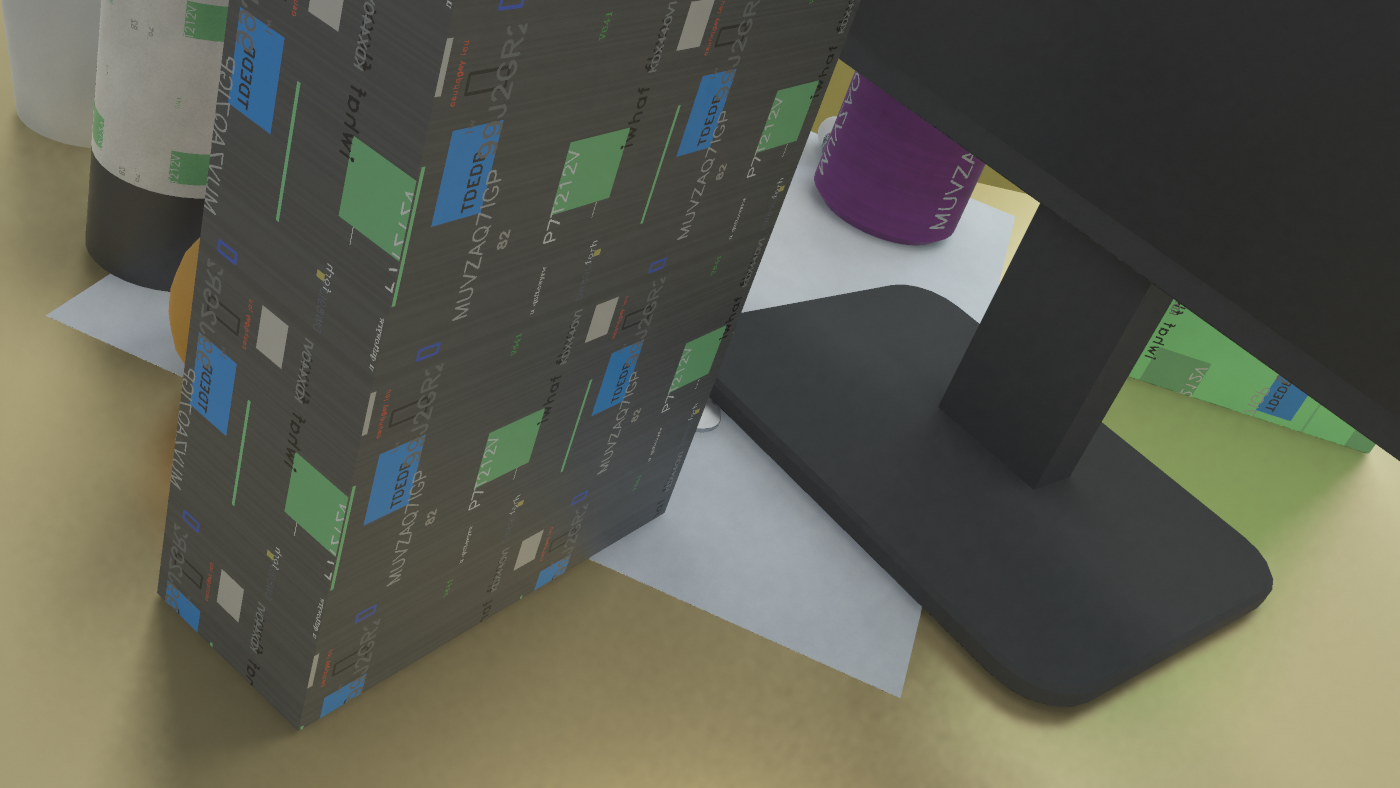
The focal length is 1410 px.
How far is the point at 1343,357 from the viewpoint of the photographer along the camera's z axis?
0.45 meters

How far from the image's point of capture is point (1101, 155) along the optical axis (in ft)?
1.64

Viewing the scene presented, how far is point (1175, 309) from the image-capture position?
0.66 meters

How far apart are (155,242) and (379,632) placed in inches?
7.82

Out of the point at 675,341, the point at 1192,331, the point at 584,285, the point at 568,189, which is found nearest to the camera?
the point at 568,189

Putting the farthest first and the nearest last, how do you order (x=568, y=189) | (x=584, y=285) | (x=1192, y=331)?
1. (x=1192, y=331)
2. (x=584, y=285)
3. (x=568, y=189)

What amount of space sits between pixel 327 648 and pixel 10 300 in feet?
0.68

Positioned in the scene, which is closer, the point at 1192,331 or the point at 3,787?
the point at 3,787

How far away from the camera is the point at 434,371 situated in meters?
0.33

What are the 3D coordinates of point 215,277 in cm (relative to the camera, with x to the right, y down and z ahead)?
(-11.5, -2.8, 33.2)

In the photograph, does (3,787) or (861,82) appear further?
(861,82)

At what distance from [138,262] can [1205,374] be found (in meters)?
0.48

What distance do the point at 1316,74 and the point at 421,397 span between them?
0.30 m

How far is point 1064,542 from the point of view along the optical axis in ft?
1.76

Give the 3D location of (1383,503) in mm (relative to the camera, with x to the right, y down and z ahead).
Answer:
(322, 52, 662)

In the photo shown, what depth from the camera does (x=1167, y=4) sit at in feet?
1.55

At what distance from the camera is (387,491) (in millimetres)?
339

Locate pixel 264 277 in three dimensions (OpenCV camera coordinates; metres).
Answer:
(-0.099, -0.027, 0.321)

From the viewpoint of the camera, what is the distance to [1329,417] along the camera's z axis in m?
0.69

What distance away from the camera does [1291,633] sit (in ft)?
1.81

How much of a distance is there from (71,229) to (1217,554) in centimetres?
46.0

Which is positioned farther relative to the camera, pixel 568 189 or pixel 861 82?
pixel 861 82

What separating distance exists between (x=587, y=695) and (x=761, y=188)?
157 millimetres
